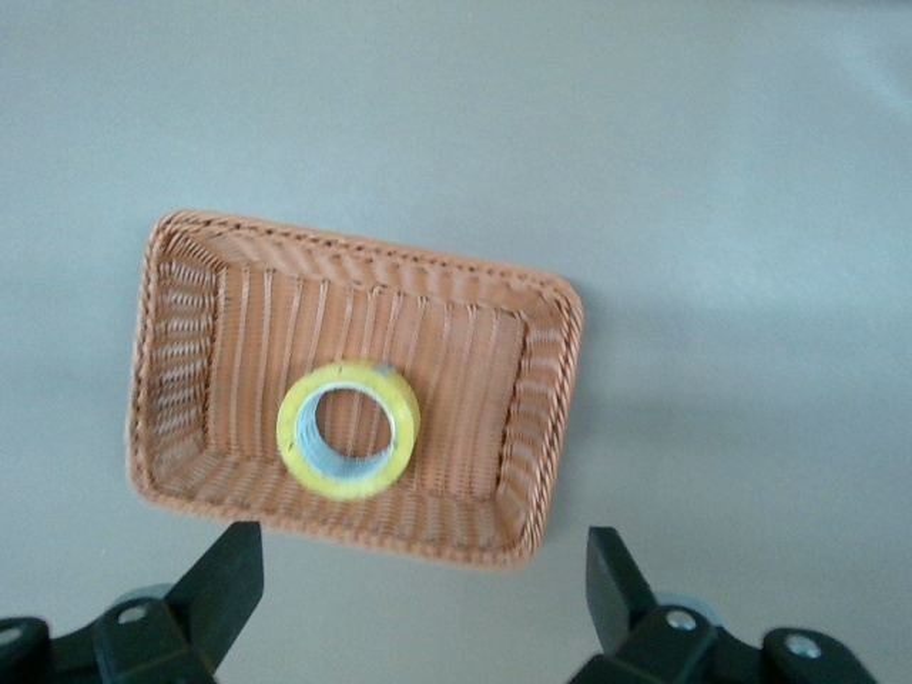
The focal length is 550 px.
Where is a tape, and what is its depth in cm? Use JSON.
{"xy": [337, 476], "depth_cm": 45.5}
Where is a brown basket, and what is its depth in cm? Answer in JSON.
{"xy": [251, 302], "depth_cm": 48.3}
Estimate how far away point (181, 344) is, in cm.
46.3
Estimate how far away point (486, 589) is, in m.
0.521
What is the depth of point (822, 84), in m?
0.458
